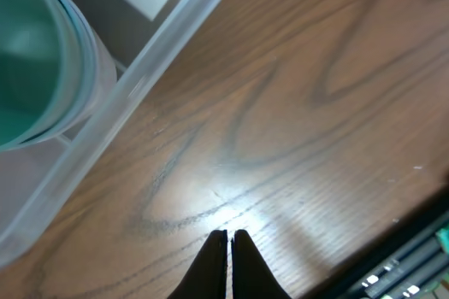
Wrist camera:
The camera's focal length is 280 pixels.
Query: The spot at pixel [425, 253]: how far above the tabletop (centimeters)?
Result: Its height is 2 centimetres.
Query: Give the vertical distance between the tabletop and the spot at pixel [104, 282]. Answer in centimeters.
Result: Its height is 0 centimetres.
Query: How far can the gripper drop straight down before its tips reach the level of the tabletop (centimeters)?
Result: The tips are 14 centimetres up.
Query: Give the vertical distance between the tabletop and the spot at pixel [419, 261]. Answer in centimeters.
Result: Its height is 2 centimetres.
